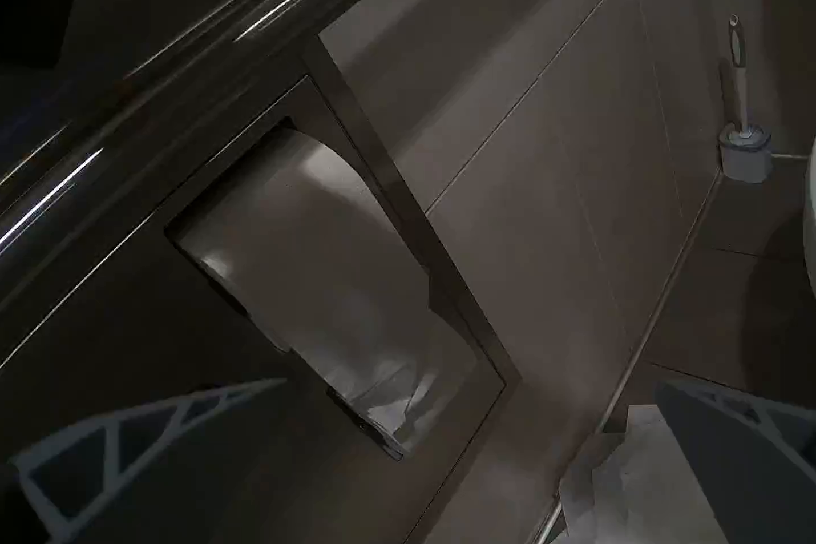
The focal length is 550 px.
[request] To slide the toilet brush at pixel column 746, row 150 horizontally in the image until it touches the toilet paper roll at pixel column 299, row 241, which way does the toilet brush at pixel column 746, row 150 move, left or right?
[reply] Left
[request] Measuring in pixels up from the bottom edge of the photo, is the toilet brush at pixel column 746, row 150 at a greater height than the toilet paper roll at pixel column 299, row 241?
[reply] Yes
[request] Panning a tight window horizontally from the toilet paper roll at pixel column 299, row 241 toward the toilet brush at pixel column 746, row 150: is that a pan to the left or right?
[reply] Right
